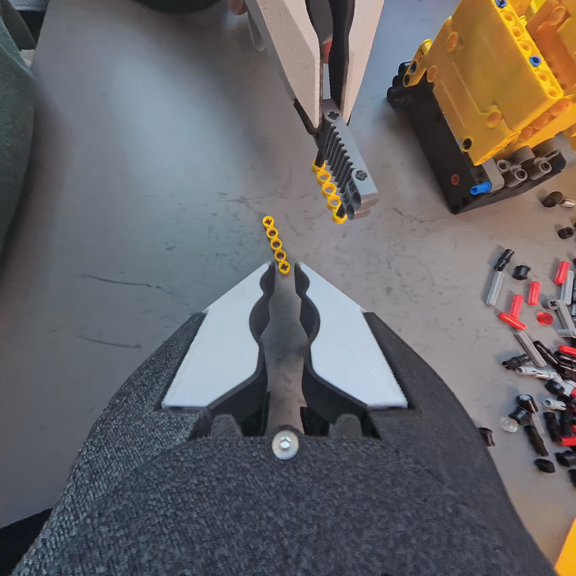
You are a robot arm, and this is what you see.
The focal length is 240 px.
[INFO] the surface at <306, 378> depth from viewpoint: 7.6 centimeters
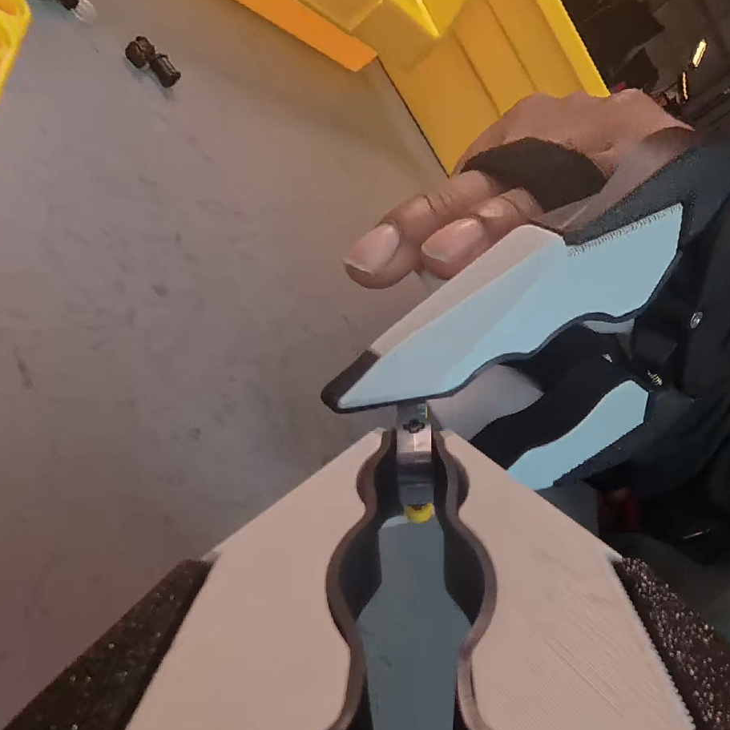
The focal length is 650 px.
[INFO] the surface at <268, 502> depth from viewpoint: 18.5 centimeters
